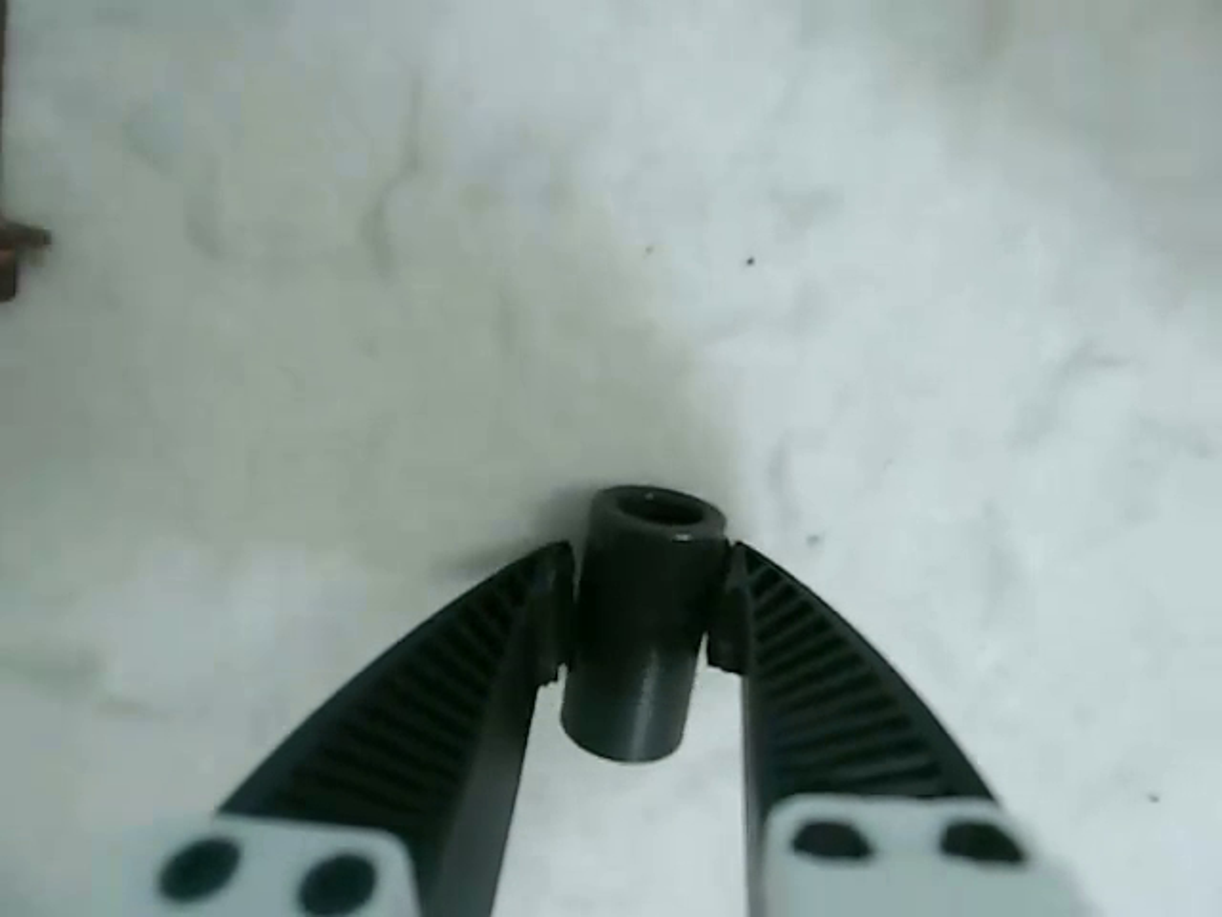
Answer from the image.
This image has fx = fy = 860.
Q: Give your best guess for how wide the black sleeve is. (Unit: mm)
A: around 18 mm
Q: Estimate the camera's range to the black sleeve. (Unit: mm)
A: around 116 mm
Q: What's the biggest dimension of the black sleeve, in mm?
A: around 38 mm
